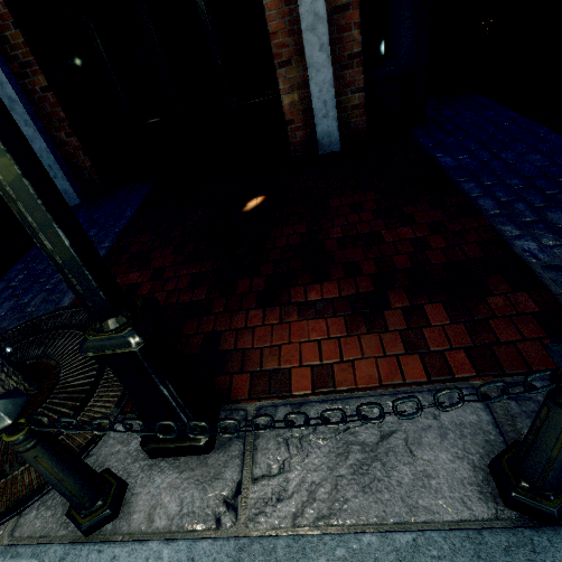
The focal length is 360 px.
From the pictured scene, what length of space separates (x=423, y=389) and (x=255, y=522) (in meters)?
1.06

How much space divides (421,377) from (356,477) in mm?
665

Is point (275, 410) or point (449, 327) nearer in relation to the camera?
point (275, 410)

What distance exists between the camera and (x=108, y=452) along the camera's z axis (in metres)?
2.02

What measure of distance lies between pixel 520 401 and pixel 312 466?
1.06 meters

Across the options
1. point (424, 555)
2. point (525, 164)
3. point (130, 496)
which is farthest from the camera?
point (525, 164)

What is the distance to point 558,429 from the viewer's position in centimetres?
118

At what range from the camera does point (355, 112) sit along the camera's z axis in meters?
4.77

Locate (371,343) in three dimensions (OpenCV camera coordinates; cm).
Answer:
(56, 39, 228)

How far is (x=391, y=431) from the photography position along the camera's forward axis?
1808 mm

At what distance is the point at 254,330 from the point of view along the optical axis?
8.42 ft

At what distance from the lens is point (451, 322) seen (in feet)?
7.51

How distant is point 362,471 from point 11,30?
5.90m

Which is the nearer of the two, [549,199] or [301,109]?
[549,199]

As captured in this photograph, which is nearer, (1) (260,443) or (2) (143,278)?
(1) (260,443)

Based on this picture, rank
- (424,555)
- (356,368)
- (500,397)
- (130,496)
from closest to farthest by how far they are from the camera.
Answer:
(500,397) → (424,555) → (130,496) → (356,368)

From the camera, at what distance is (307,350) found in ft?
7.64

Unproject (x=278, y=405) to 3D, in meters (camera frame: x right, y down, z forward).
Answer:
(-0.02, 0.71, 2.04)

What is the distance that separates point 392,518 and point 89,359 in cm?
223

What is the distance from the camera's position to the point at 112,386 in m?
2.38

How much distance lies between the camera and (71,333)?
9.61 feet

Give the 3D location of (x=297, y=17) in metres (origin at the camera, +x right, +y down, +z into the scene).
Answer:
(0.18, -3.06, 4.12)

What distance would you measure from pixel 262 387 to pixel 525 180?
3.03 meters
